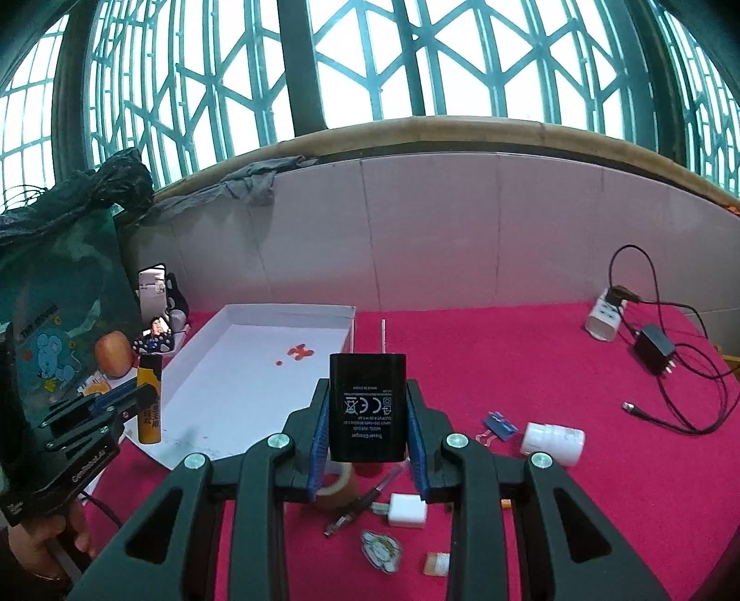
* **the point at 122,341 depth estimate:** 38.5 cm
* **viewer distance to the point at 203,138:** 55.9 cm
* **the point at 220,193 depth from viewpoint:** 39.9 cm
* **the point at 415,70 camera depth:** 39.3 cm
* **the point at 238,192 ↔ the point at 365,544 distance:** 48.8 cm
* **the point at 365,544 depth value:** 17.0 cm
